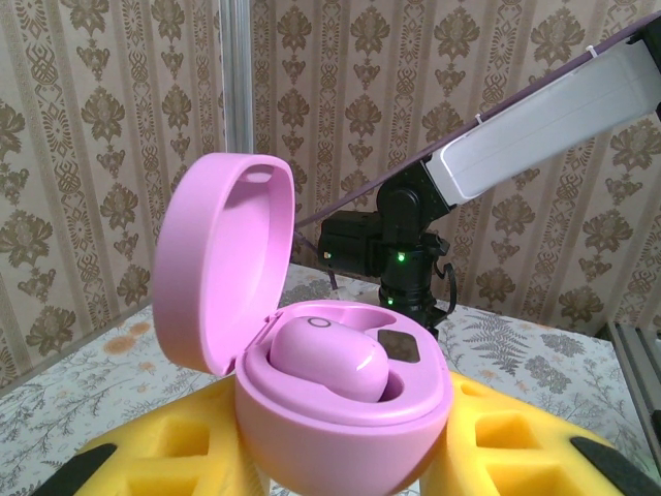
How far from the camera would you say the round pink plastic charging case located at (341, 414) is? Use a full sentence.
Answer:
In camera coordinates, the round pink plastic charging case located at (341, 414) has a depth of 6.3 centimeters.
How far is pixel (539, 371) from where the picture was taken? Use a full sentence.
Answer:
Seen from the camera, pixel (539, 371) lies at a depth of 55.7 centimeters.
Which of pixel (293, 382) and pixel (19, 398) is the camera farther from? Use a full sentence.
Answer:
Between pixel (293, 382) and pixel (19, 398), the object deeper in the scene is pixel (19, 398).
